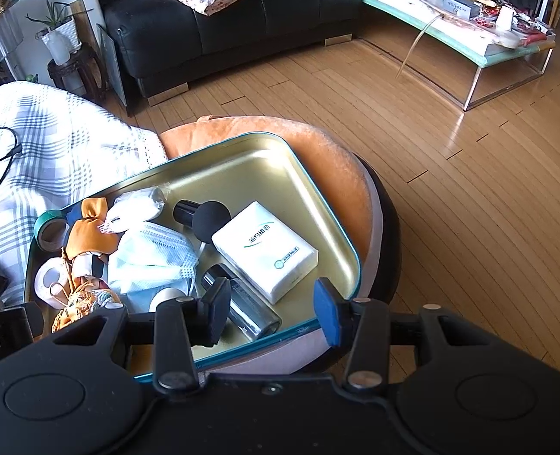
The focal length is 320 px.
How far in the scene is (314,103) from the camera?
3.221 ft

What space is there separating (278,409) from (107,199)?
0.314m

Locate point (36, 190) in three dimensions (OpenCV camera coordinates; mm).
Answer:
(-318, -44, 332)

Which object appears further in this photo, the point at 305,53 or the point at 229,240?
the point at 305,53

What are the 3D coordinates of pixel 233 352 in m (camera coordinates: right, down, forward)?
(-0.030, 0.082, 0.198)

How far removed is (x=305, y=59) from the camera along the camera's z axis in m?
1.129

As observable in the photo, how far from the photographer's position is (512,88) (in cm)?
107.0

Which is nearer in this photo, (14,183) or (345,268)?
(345,268)

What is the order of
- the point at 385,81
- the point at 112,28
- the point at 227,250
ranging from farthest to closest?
1. the point at 385,81
2. the point at 112,28
3. the point at 227,250

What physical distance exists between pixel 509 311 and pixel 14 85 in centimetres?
128.3

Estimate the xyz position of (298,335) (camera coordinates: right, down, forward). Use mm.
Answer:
(13, 75, 216)

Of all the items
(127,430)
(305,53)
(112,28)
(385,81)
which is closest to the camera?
(127,430)

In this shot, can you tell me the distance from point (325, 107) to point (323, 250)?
2.679ft

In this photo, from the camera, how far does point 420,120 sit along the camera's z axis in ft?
3.063

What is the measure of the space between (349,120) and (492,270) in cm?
59.6

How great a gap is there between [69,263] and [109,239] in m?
0.051

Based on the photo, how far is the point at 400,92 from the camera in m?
1.017

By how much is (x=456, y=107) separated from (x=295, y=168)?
987 millimetres

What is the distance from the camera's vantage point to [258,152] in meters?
0.326

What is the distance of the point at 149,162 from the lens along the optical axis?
1.121 ft

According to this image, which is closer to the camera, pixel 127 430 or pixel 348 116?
pixel 127 430

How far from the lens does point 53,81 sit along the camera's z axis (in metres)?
0.885

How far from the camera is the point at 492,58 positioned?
782mm
